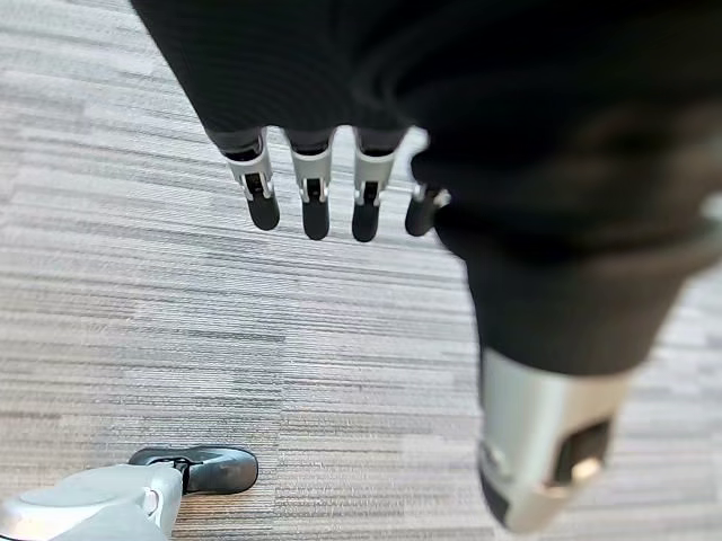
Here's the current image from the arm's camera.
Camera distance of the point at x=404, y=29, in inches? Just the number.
2.0
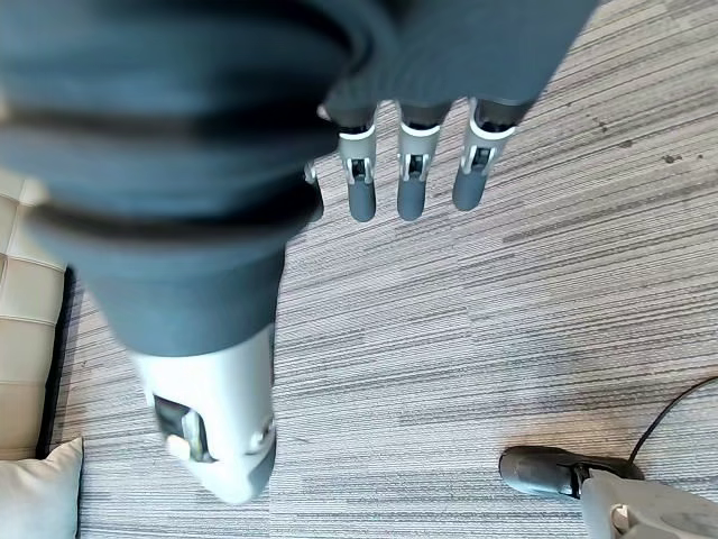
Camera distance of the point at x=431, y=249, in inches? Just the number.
26.4
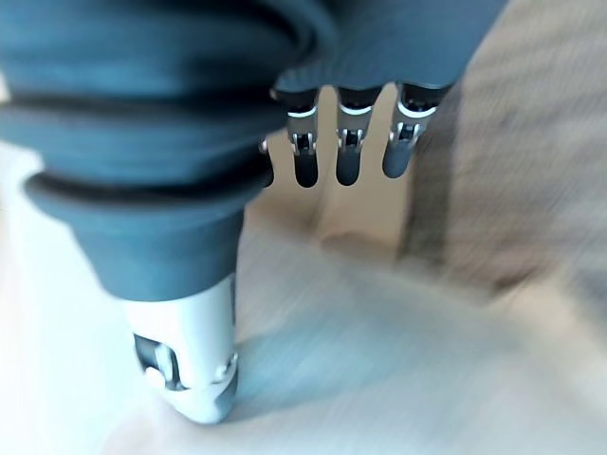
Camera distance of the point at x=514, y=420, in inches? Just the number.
4.0
